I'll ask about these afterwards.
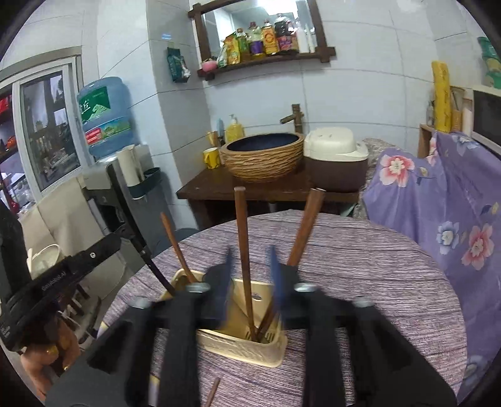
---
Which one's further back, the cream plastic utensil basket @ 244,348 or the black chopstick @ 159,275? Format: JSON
{"value": "black chopstick"}
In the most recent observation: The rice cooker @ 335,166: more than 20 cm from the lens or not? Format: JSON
{"value": true}
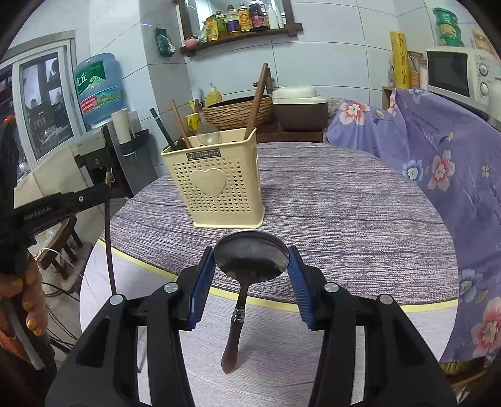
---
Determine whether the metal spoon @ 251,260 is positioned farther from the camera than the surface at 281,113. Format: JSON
{"value": false}
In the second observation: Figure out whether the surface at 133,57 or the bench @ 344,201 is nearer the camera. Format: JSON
{"value": "bench @ 344,201"}
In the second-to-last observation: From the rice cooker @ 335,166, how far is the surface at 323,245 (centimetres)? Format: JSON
{"value_cm": 27.2}
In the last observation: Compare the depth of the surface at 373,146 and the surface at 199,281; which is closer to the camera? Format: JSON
{"value": "surface at 199,281"}
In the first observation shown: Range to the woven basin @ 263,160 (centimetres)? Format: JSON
{"value_cm": 70.2}
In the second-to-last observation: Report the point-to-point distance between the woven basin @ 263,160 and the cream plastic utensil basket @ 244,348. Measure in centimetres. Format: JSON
{"value_cm": 62.5}
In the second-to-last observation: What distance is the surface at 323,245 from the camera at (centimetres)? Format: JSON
{"value_cm": 42.7}
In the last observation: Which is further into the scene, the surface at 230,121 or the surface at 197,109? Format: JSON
{"value": "surface at 197,109"}
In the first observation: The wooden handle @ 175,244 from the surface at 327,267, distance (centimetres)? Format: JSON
{"value_cm": 30.7}
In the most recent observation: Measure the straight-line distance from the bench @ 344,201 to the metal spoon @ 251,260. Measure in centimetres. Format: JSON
{"value_cm": 30.3}
